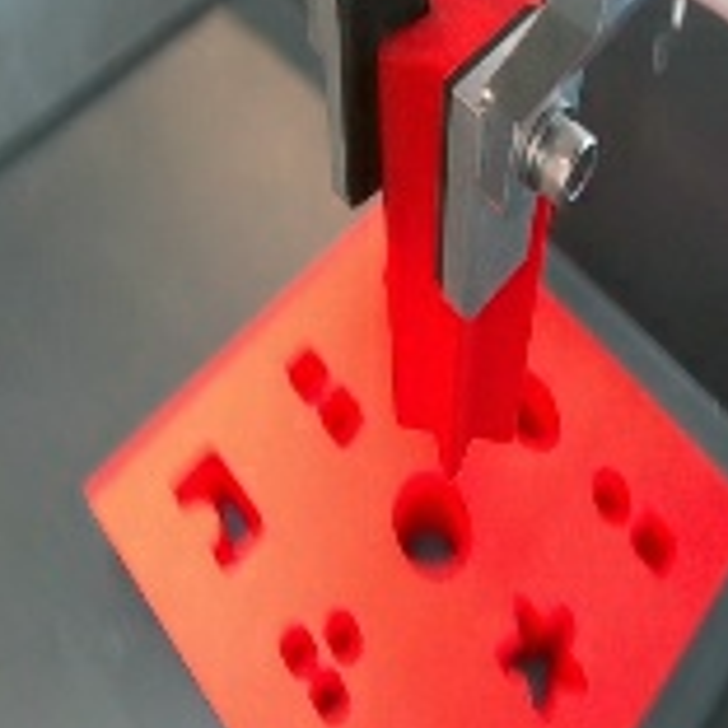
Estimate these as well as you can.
Input: Looking from the camera, how much further away is the surface at (x=315, y=142) than the surface at (x=217, y=674)? Give it in millimetres.
Output: 191 millimeters
Input: What is the distance between the surface at (x=562, y=646) and the surface at (x=627, y=170), measured point to point? Give it in millimetres.
Output: 206 millimeters
Input: Depth reading at the surface at (x=226, y=595)? Give it in millimetres.
Output: 333 millimeters
Input: how far away is the surface at (x=315, y=142) from the surface at (x=86, y=651)
Give it in millimetres.
Output: 284 millimeters
Input: Work out how far the surface at (x=627, y=170) is from the camera's viewpoint. Give it in millimetres.
Output: 411 millimeters
Input: The surface at (x=693, y=268) nearer to the lens than the surface at (x=562, y=646)? Return a boolean.
Output: false
Input: What's the 3D distance the surface at (x=226, y=595) to the surface at (x=217, y=674)? Give it in millimetres.
Output: 27 millimeters
